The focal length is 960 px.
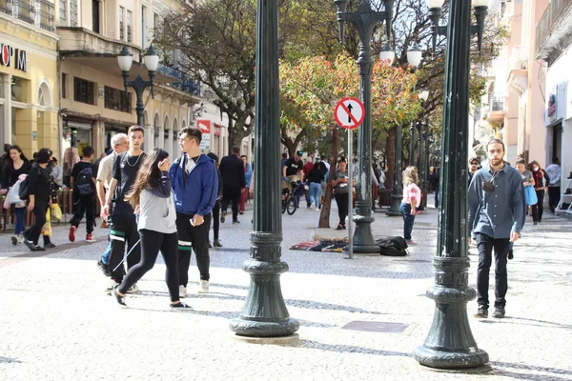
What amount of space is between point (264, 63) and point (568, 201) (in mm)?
24892

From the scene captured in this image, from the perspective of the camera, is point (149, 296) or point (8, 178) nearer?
point (149, 296)

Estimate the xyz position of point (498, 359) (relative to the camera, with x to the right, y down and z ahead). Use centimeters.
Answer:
(157, 125, 712)

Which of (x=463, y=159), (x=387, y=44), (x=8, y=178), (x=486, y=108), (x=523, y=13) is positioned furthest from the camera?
(x=486, y=108)

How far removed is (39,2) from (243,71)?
10821 millimetres

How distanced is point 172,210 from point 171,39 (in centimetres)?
3168

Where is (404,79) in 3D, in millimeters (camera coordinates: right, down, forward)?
(2637, -2468, 21359)

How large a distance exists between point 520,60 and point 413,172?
2655cm

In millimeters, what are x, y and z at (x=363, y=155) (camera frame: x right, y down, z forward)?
(1291, -578, 15977)

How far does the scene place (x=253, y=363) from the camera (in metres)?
6.79

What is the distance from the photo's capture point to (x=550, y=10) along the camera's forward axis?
3300 centimetres

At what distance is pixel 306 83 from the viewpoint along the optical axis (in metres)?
20.2

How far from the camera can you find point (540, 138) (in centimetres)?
3959

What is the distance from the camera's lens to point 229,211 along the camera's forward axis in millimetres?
28562

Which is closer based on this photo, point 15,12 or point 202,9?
point 15,12

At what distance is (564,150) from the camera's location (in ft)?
106

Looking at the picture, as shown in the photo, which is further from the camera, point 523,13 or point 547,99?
point 523,13

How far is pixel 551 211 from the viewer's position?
31906 mm

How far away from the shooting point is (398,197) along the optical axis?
2820cm

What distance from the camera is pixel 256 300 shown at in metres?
7.63

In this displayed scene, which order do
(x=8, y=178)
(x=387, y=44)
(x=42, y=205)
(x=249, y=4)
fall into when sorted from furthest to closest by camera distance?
(x=249, y=4) > (x=387, y=44) > (x=8, y=178) > (x=42, y=205)

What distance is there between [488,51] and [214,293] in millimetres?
26721
